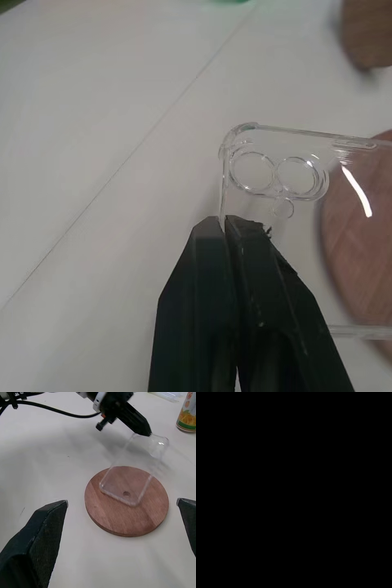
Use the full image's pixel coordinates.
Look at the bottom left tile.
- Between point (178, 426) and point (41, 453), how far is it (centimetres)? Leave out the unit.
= 36.1
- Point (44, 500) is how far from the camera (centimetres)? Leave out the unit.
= 28.3
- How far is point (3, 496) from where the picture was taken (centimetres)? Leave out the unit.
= 28.9
